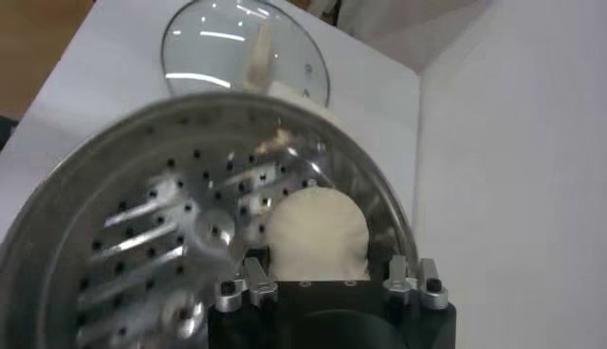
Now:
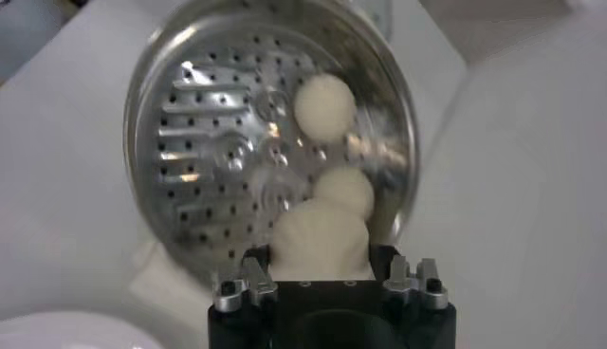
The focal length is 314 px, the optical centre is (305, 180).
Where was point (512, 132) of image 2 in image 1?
[494, 131]
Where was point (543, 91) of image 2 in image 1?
[507, 78]
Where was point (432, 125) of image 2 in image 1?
[409, 148]
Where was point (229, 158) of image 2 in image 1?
[183, 319]
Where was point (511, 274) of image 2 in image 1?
[572, 309]
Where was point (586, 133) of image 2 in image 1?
[576, 111]
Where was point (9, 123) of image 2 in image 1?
out of view
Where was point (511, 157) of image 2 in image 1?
[506, 161]
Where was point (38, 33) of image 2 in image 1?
out of view
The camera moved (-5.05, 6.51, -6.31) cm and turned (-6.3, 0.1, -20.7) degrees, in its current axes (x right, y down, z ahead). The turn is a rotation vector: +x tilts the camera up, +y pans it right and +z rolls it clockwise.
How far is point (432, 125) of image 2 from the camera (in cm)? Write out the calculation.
In image 1: (409, 148)
Lens distortion: small
Without the rotation = (409, 148) rotated by (6.3, -0.1, 20.7) degrees = (420, 153)
Disparity in y = 153 − 125 = 28 px
Pixels from centre = 153 − 180 = -27 px
Depth = (focal length × move down − pixels from centre × move ahead) ÷ disparity = (314 × 6.51 − (-27) × (-6.31)) ÷ 28 = (2044.14 − 170.37) ÷ 28 = 1873.77 ÷ 28 = 66.9 cm
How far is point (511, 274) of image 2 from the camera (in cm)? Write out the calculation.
In image 1: (572, 309)
Lens distortion: small
Without the rotation = (572, 309) rotated by (6.3, -0.1, 20.7) degrees = (504, 351)
Disparity in y = 351 − 274 = 77 px
Pixels from centre = 351 − 180 = 171 px
Depth = (focal length × move down − pixels from centre × move ahead) ÷ disparity = (314 × 6.51 − 171 × (-6.31)) ÷ 77 = (2044.14 − (-1079.01)) ÷ 77 = 3123.15 ÷ 77 = 40.6 cm
